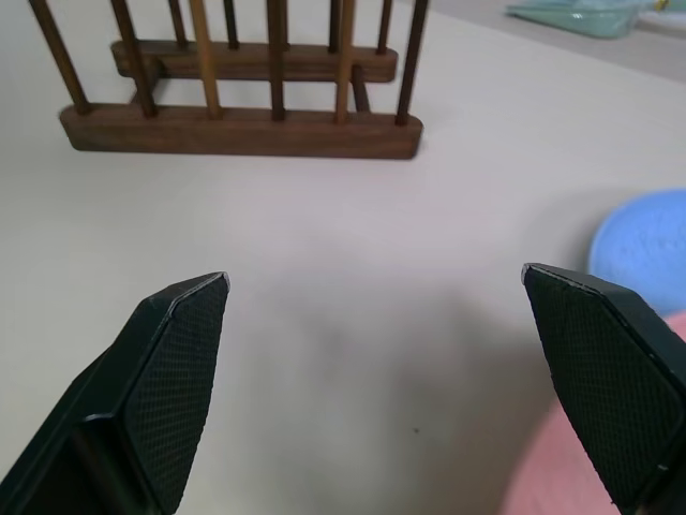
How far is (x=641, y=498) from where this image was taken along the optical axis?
0.06 m

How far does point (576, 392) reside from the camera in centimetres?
8.0

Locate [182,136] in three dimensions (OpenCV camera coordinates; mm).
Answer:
(-91, -70, 247)

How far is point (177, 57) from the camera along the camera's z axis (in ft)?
1.02

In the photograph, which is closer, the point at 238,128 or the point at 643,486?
the point at 643,486

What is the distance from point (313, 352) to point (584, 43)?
0.47 m

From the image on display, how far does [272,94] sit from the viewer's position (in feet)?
0.78

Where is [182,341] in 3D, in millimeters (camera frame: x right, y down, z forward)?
(-27, 15, 74)

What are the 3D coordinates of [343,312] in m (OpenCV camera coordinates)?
(0.002, 0.024, 0.180)

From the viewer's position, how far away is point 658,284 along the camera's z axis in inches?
7.72

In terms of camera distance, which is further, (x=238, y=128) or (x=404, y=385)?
(x=238, y=128)

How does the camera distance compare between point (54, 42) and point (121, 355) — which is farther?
point (54, 42)

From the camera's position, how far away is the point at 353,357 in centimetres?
16.9

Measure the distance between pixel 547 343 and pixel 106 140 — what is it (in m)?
0.25

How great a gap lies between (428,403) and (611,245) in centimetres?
11.9

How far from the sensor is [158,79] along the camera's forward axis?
31.9cm

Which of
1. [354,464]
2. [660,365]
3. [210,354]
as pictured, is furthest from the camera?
[354,464]

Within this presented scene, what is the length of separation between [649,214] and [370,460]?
18.8 centimetres

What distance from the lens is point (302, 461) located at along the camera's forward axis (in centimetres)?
14.4

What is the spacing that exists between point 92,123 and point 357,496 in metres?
0.23

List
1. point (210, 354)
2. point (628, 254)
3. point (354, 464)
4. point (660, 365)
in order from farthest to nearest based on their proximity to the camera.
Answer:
1. point (628, 254)
2. point (354, 464)
3. point (210, 354)
4. point (660, 365)

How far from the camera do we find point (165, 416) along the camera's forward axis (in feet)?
0.22

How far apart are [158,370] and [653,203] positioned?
0.25 m
